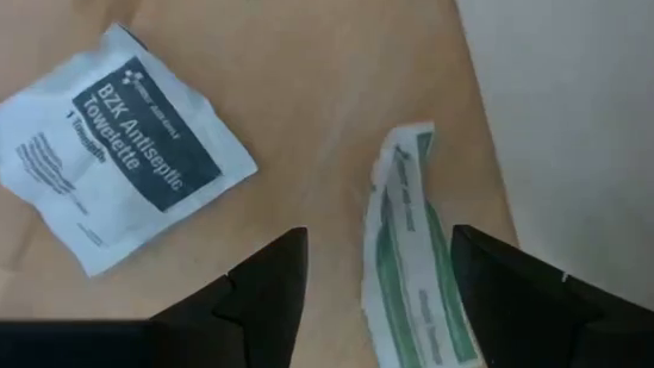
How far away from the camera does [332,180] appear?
0.369 ft

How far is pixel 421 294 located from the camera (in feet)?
0.413

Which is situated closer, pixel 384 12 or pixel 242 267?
pixel 242 267

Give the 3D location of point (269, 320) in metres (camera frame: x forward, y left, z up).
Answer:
(0.073, 0.011, -0.026)

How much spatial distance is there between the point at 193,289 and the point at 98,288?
0.026 metres

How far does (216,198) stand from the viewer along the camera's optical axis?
4.28 inches

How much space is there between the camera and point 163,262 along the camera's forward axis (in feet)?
0.367

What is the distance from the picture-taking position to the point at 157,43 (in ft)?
0.316

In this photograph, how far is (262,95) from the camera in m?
0.104

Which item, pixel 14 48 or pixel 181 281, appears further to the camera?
pixel 181 281

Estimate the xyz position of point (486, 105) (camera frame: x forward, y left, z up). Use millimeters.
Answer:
(114, -48, 24)

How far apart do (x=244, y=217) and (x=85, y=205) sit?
1.63 inches

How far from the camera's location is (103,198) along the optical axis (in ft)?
0.339

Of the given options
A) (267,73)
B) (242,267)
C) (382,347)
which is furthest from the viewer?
(382,347)

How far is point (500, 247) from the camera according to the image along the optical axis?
0.288ft

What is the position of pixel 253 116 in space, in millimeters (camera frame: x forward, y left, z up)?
(105, 20, 18)

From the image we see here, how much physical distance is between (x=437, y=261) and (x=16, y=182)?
0.394ft

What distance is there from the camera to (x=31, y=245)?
10.6 cm

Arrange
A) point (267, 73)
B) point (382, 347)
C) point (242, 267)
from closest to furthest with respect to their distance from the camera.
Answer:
point (242, 267) → point (267, 73) → point (382, 347)

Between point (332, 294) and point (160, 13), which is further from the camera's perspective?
point (332, 294)

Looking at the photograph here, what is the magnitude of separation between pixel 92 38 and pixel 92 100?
15 millimetres

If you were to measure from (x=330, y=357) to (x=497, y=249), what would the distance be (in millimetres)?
71

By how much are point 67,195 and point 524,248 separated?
13.6 centimetres
